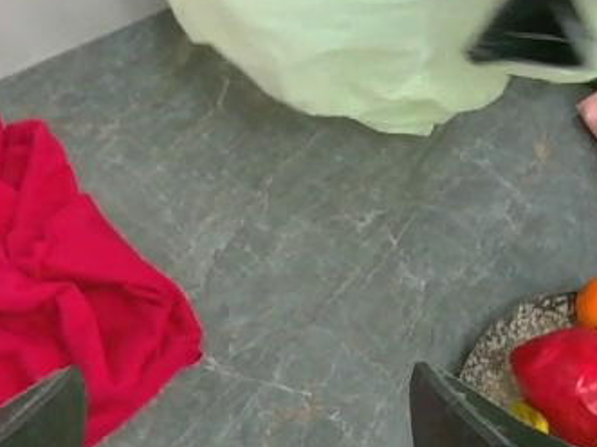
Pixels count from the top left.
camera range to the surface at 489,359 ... 56.1 cm.
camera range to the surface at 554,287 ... 62.9 cm.
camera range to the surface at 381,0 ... 47.4 cm.
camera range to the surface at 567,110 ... 74.6 cm.
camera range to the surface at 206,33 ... 52.4 cm.
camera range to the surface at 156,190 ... 60.8 cm.
